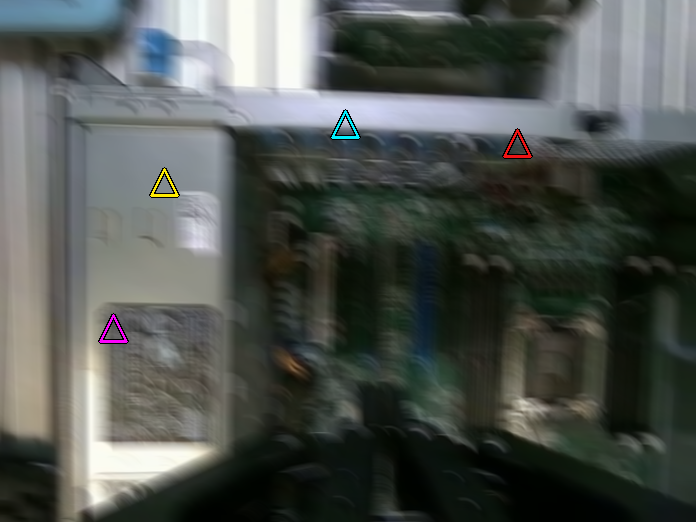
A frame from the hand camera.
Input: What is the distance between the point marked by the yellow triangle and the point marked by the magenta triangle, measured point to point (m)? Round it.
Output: Approx. 0.07 m.
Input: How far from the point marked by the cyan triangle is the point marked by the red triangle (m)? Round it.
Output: Approx. 0.10 m.
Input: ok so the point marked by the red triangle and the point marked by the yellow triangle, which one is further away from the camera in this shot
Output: The point marked by the red triangle.
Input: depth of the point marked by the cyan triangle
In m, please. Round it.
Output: Approx. 0.19 m.
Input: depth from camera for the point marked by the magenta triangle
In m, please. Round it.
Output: Approx. 0.19 m.
